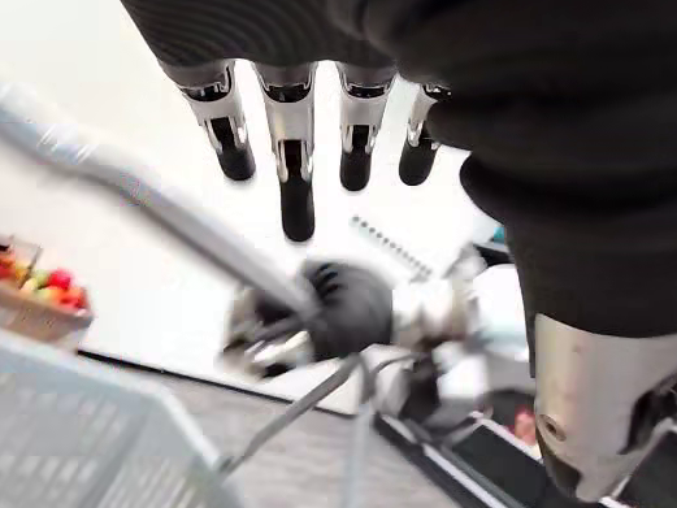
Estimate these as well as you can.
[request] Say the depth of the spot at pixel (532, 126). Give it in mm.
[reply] 66 mm
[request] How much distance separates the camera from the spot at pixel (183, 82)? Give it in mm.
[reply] 114 mm
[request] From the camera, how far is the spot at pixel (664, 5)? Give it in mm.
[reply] 50 mm
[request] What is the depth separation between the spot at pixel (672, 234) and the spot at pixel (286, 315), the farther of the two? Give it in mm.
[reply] 100 mm
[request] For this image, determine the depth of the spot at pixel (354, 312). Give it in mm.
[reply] 174 mm
